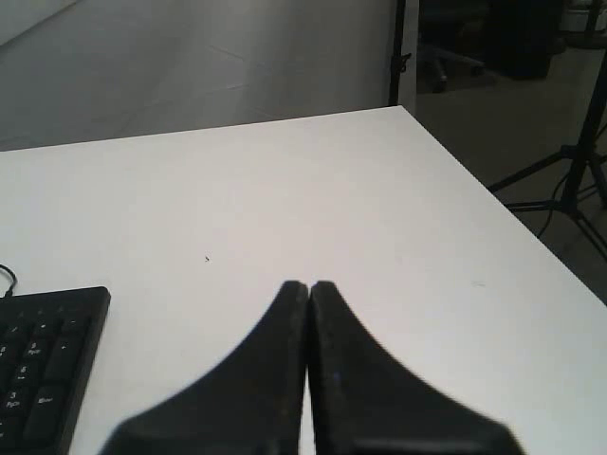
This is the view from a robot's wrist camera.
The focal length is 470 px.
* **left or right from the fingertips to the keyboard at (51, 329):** Left
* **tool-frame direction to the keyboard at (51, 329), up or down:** Down
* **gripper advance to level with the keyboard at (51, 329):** 6.8 in
